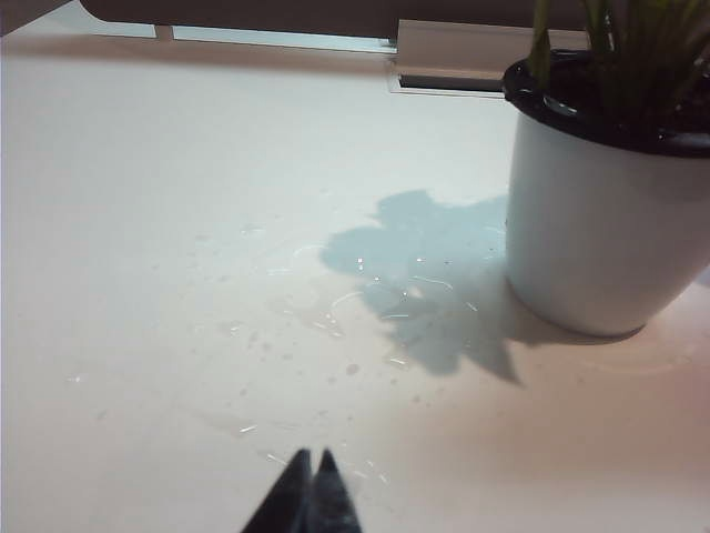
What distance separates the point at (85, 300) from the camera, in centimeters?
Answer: 29.3 centimeters
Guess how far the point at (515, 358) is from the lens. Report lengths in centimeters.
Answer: 27.9 centimeters
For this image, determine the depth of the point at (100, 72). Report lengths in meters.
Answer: 0.579 meters
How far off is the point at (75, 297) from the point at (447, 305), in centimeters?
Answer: 21.9 centimeters
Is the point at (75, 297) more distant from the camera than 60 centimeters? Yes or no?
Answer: no
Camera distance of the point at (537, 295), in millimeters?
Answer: 295 millimeters
